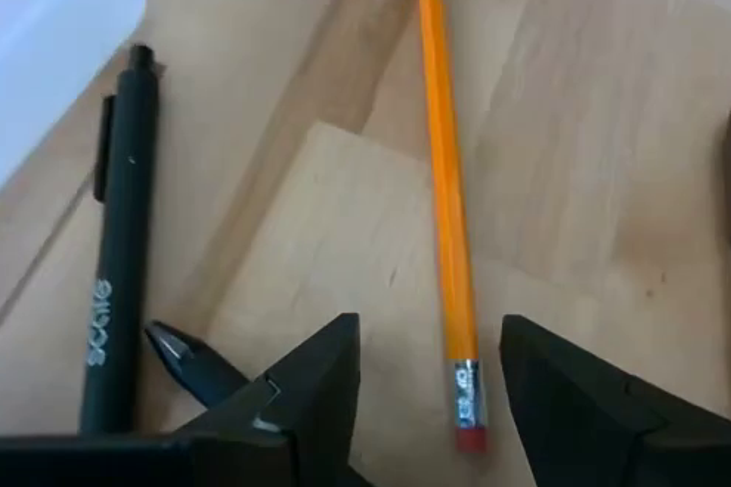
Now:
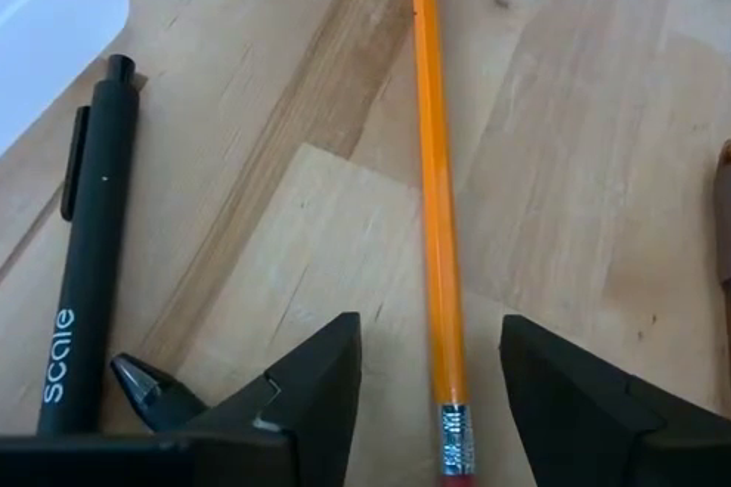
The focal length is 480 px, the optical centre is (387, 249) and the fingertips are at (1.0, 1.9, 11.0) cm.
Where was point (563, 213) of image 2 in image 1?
[570, 177]
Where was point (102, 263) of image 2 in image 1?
[133, 239]
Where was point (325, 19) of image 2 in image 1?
[333, 0]
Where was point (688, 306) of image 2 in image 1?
[698, 263]
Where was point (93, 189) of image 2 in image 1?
[122, 172]
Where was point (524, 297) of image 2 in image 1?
[534, 260]
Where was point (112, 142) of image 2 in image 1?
[136, 128]
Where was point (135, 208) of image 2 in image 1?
[160, 189]
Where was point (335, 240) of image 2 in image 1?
[348, 212]
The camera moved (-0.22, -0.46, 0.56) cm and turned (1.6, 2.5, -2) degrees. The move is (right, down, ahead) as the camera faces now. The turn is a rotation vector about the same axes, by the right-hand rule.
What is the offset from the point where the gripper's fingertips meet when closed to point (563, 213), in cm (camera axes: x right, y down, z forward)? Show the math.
Same point in image 1: (570, 177)
Lens distortion: small
Without the rotation = (570, 177) rotated by (-1.6, -2.5, 2) degrees = (548, 198)
Parallax in x = 548 − 563 = -15 px
Pixels from centre = 548 − 387 = 161 px
Depth = (focal length × move right − pixels from centre × move ahead) / parallax = (480 × (-0.22) − 161 × 0.56) / (-15) = (-105.6 − 90.16) / (-15) = -195.76 / (-15) = 13.1 cm
Right of the camera = (x − centre x) × depth / focal length = (563 − 387) × 13.1 / 480 = 4.8 cm
Down from the camera = (y − centre y) × depth / focal length = (213 − 249) × 13.1 / 480 = -1.0 cm
Offset = (right, down, depth) − fingertips = (4.8, -1.0, 13.1) − (1.0, 1.9, 11.0) = (3.8, -2.9, 2.1) cm
Would the fingertips close on that exact spot? no
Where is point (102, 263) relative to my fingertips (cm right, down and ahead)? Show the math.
Same point in image 1: (133, 239)
Lens distortion: small
Without the rotation = (133, 239) rotated by (-1.6, -2.5, 2) degrees = (106, 243)
Parallax in y = 243 − 263 = -20 px
Pixels from centre = 243 − 249 = -6 px
Depth = (focal length × move down − pixels from centre × move ahead) / parallax = (480 × (-0.46) − (-6) × 0.56) / (-20) = (-220.8 − (-3.36)) / (-20) = -217.44 / (-20) = 10.9 cm
Right of the camera = (x − centre x) × depth / focal length = (102 − 387) × 10.9 / 480 = -6.5 cm
Down from the camera = (y − centre y) × depth / focal length = (263 − 249) × 10.9 / 480 = 0.3 cm
Offset = (right, down, depth) − fingertips = (-6.5, 0.3, 10.9) − (1.0, 1.9, 11.0) = (-7.5, -1.6, -0.1) cm
Would the fingertips close on that exact spot? no
